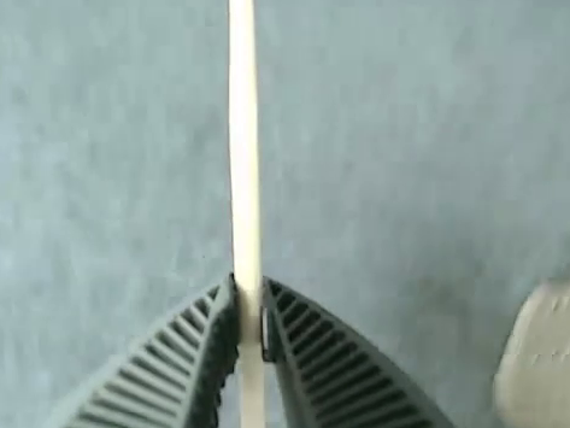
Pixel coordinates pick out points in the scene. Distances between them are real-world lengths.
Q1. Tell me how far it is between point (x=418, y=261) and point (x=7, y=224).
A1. 22 cm

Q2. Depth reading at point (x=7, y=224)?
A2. 29 cm

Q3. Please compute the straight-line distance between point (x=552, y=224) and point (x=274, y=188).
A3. 15 cm

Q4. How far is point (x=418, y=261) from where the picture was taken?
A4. 29 cm

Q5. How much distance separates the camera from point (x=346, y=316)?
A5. 28 cm

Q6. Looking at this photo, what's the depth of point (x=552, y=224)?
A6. 30 cm

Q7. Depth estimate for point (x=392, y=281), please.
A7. 29 cm

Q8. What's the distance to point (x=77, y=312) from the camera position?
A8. 28 cm

